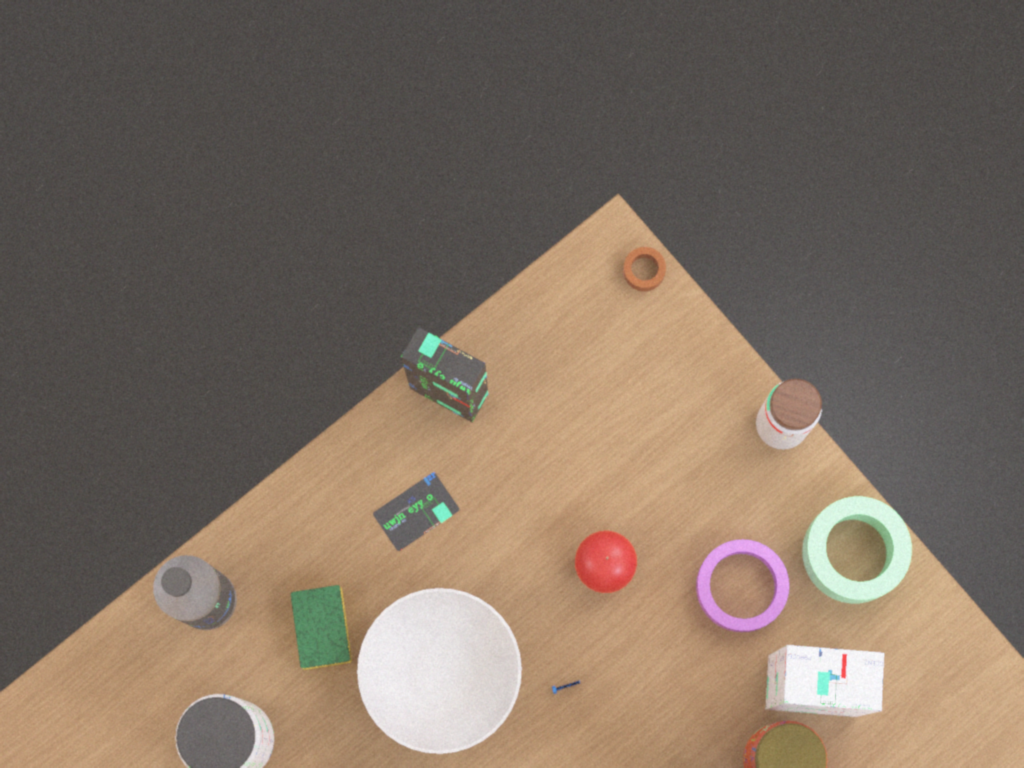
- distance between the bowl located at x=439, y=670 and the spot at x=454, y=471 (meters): 0.23
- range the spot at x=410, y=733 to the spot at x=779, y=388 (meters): 0.56
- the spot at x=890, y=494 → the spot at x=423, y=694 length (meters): 1.23
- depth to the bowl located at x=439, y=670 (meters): 2.35
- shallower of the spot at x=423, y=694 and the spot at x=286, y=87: spot at x=423, y=694
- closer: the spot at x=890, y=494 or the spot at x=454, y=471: spot at x=454, y=471
